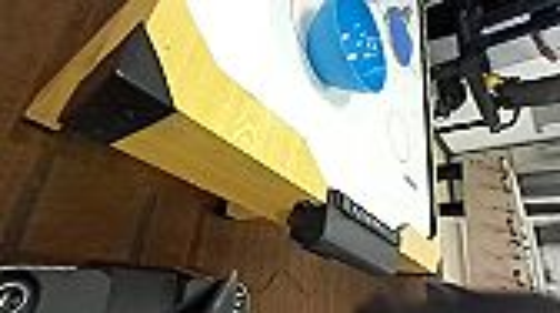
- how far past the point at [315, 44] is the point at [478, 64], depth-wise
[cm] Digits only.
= 144.2
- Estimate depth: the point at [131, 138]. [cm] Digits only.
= 30.8
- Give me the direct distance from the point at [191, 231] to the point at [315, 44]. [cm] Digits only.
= 90.9
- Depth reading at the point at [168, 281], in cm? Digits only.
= 79.4
